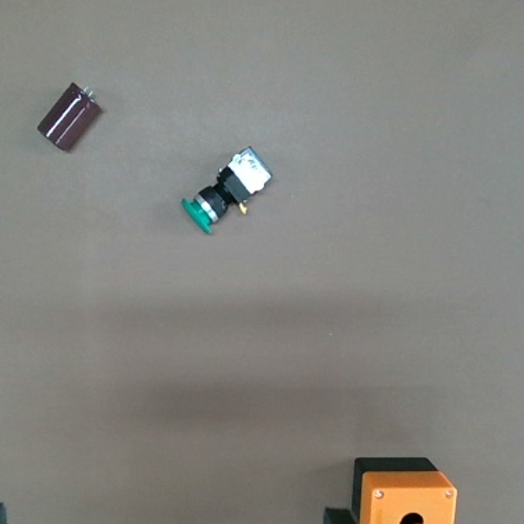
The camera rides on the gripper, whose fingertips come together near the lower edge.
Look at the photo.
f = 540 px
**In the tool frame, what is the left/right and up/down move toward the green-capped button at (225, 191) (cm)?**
right 3.2 centimeters, then up 13.9 centimeters

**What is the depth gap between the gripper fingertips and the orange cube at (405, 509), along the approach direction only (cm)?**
roughly 31.2 centimeters

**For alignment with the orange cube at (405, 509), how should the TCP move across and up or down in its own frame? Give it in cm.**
right 19.8 centimeters, then down 14.9 centimeters

